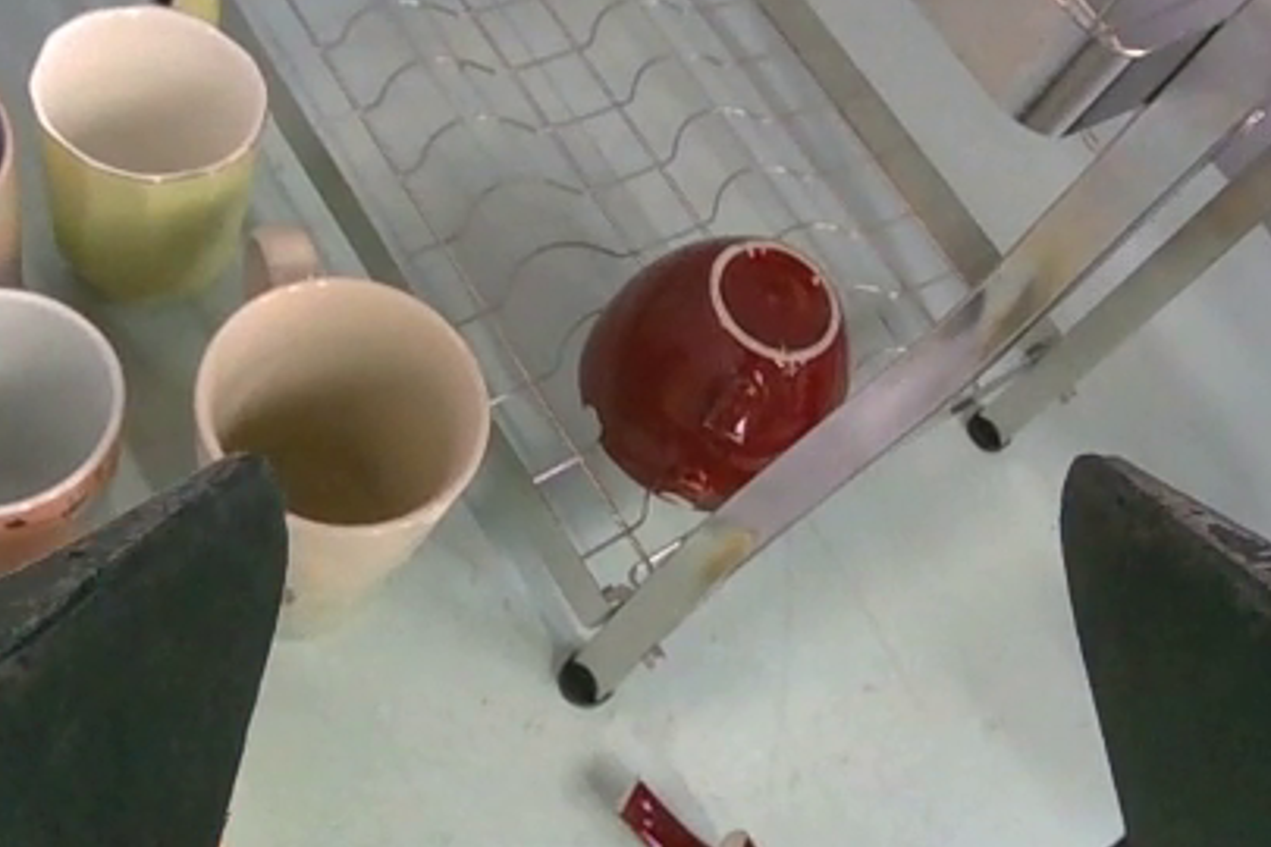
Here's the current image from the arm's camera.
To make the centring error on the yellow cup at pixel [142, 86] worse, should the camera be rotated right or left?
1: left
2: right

2: right

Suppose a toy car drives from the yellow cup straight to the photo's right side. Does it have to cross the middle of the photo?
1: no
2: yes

2: yes

